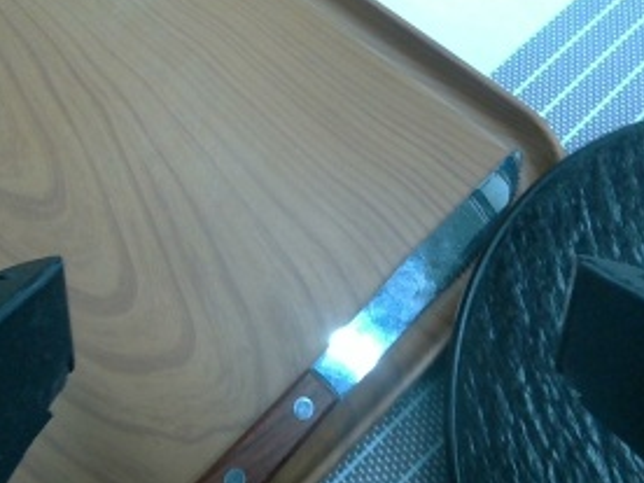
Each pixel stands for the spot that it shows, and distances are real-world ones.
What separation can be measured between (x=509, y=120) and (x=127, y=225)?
141 millimetres

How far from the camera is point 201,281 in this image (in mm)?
167

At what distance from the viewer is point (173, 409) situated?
0.498 feet

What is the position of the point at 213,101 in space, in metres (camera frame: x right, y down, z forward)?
(-0.042, -0.054, 0.193)

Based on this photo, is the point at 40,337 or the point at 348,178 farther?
the point at 348,178

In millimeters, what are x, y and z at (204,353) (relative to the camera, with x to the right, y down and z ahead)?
(-38, 36, 159)

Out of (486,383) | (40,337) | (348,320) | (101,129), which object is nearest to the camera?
(40,337)

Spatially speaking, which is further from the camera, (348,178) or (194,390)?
(348,178)

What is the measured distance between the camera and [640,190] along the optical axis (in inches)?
6.61

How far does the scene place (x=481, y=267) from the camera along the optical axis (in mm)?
152

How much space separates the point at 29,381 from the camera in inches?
2.84

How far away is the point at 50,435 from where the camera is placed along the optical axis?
0.146 meters

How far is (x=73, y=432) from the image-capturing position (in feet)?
0.484

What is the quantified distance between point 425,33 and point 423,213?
0.081 meters

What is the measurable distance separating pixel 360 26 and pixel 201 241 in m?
0.109

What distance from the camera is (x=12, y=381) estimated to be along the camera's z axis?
0.068m

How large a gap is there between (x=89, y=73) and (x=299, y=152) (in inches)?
3.64

